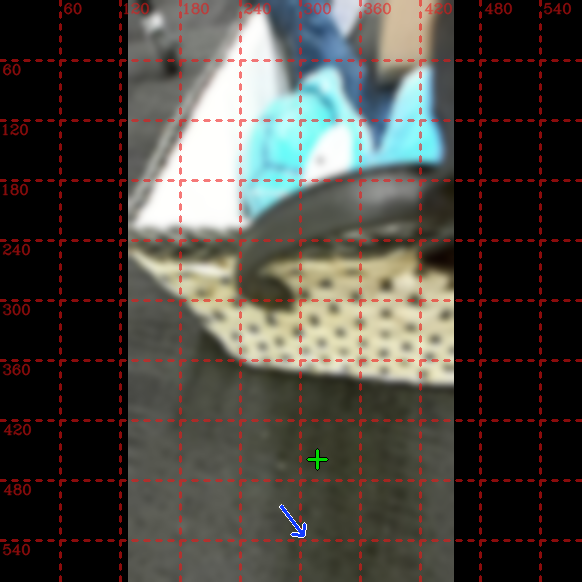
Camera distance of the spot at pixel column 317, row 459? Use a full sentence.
Judging by eye, the spot at pixel column 317, row 459 is 25.7 cm from the camera.
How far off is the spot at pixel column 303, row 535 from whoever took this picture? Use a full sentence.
Measured from the camera, the spot at pixel column 303, row 535 is 23.3 cm away.
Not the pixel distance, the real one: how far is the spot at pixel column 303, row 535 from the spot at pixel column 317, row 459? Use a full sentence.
Measured point to point, the spot at pixel column 303, row 535 and the spot at pixel column 317, row 459 are 5.2 cm apart.
